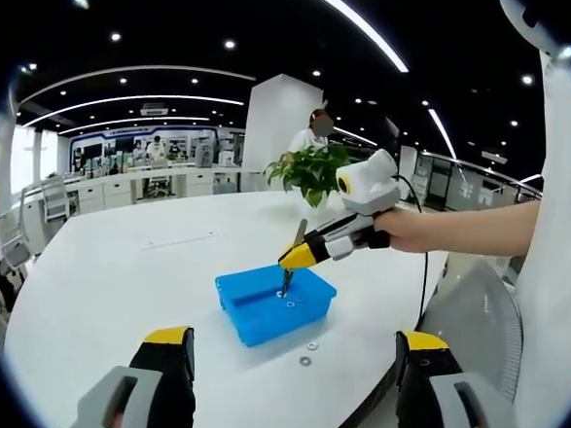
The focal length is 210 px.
In the depth comparison of the spot at x=301, y=363 and the potted plant at x=310, y=169, the closer one is the spot at x=301, y=363.
The depth at the container at x=274, y=302 is 34.2 centimetres.
Comparing the spot at x=218, y=97 and the spot at x=315, y=70, the smaller distance from the camera belongs to the spot at x=315, y=70.
For the spot at x=210, y=183 versus the spot at x=298, y=273, the deeper object is the spot at x=210, y=183.
